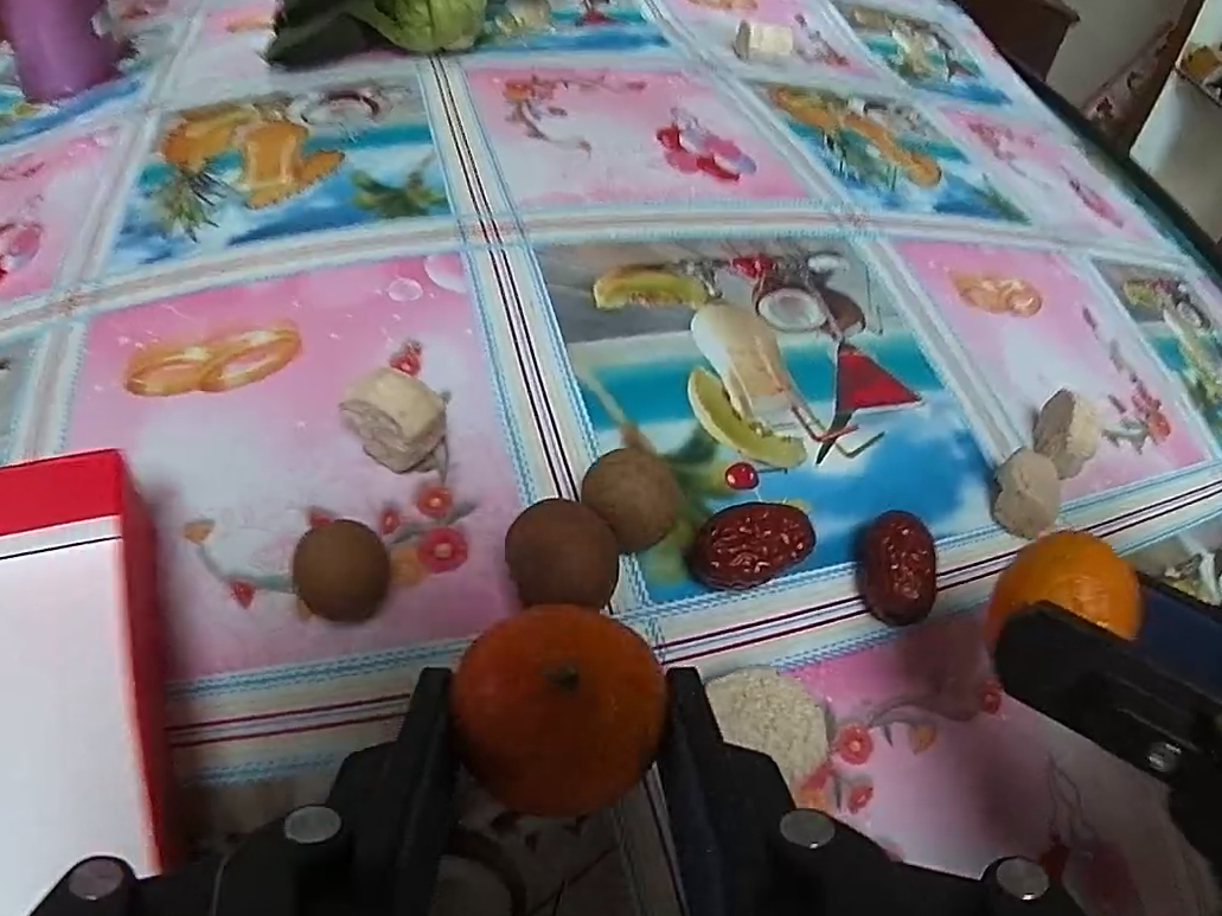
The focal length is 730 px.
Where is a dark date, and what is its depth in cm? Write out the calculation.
Pixel: (749, 543)
Edges: (730, 506), (767, 580)
Span in pixels = √((767 − 730)² + (580 − 506)²) = 83 px
True span ≈ 1.9 cm
Depth = focal length × true span / span in pixels = 730 × 1.9 / 83 = 16.7 cm
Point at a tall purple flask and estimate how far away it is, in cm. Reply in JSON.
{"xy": [38, 13], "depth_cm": 24.5}
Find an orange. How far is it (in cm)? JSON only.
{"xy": [1072, 569], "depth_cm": 10.9}
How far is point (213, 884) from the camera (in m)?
0.070
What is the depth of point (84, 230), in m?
0.222
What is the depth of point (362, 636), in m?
0.153
